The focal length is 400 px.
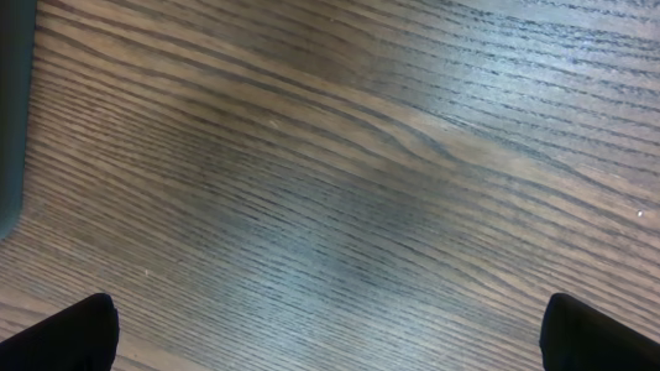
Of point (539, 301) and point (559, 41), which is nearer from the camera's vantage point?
point (559, 41)

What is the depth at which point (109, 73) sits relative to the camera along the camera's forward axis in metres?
0.17

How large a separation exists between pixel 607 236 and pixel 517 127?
0.198ft

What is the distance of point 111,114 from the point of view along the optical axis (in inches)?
7.04

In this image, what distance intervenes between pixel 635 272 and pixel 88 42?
0.832 feet

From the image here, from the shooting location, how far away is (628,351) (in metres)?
0.07

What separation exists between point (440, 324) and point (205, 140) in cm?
13.7

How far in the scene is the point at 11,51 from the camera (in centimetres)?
16.4

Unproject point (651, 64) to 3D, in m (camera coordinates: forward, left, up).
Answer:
(0.145, -0.117, 0.044)

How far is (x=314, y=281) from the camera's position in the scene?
0.19 m

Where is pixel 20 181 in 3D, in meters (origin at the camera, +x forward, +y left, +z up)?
(0.193, 0.153, 0.002)

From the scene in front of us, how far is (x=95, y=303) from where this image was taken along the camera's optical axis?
3.47 inches

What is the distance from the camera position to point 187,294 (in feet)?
0.67

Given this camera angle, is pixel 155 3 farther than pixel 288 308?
No

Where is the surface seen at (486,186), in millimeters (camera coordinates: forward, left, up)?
(167, -65, 0)

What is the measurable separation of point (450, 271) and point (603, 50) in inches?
4.15

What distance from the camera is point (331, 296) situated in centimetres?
19.3

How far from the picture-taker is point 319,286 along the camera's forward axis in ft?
0.63

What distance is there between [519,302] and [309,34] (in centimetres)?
14.7

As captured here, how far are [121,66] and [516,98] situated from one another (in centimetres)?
16.5
